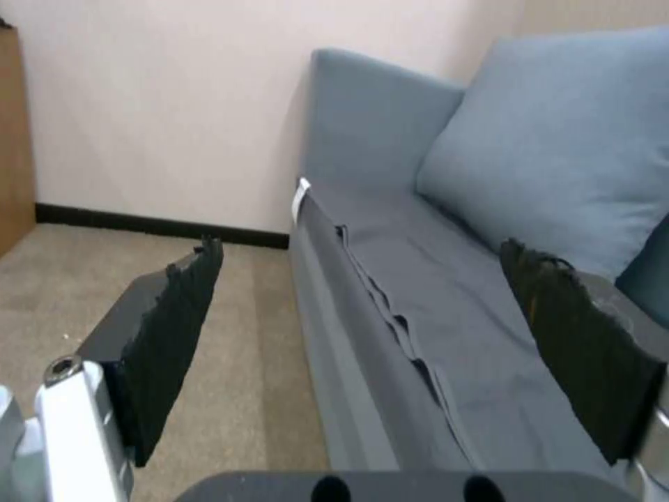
Could you figure out which of point x=542, y=318 and point x=187, y=213 is farther away? Answer: point x=187, y=213
Give the depth of point x=117, y=136 relative to the camera. [centimeters] Number only. Answer: 107.9
Tell me how far into the scene point x=194, y=30 sits, measured from the camera. [centimeters] Number only. Answer: 103.9
Depth estimate for point x=85, y=224, please. [centimeters] Number only. Answer: 112.7
distance from camera to point x=63, y=55 (centimeters)? Number only. Answer: 97.7
How far away from the viewer does point x=178, y=59 sit (centimeters)? Number only. Answer: 105.4
